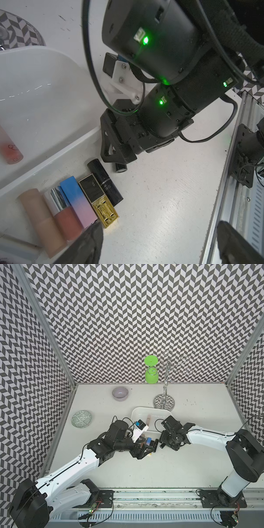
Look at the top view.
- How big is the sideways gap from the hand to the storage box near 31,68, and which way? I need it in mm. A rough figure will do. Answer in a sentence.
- I'd say 207 mm to the left.
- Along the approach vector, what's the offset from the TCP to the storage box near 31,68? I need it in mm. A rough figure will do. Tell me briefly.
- 215 mm ahead.
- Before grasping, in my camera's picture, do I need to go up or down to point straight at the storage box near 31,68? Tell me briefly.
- Up from the camera's view.
